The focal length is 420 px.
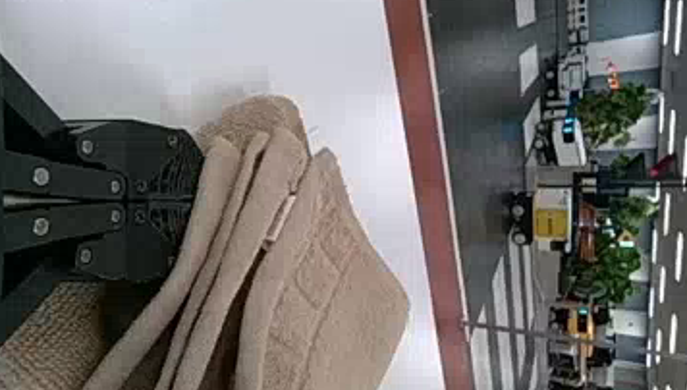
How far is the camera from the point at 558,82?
8.341m

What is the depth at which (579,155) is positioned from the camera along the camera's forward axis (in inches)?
248.20

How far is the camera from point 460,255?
3.480 metres

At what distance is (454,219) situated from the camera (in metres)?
3.347

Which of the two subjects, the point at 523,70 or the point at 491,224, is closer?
the point at 491,224

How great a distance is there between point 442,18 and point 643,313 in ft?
32.182

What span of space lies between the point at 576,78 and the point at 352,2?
30.876 ft

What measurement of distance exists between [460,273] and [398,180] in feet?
10.792

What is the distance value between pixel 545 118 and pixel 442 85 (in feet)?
18.451

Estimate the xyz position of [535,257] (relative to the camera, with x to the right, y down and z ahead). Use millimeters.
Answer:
(3088, 1010, 6610)

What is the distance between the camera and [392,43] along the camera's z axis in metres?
2.418

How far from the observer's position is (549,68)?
8.456 m

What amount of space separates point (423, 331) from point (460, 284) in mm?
3211

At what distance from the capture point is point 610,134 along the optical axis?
25.334ft

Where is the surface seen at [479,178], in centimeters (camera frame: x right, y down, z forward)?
(130.5, -15.7, 397.7)

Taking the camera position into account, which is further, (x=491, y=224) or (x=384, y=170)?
(x=491, y=224)

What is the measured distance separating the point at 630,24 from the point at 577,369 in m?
9.656

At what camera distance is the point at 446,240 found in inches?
126.64

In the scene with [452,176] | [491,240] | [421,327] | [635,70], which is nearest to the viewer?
[421,327]

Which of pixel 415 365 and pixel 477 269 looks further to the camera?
pixel 477 269

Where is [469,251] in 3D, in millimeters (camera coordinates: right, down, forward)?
(1140, 514, 3734)

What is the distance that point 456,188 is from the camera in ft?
11.078

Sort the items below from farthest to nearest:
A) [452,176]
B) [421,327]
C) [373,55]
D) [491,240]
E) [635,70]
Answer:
[635,70], [491,240], [452,176], [421,327], [373,55]
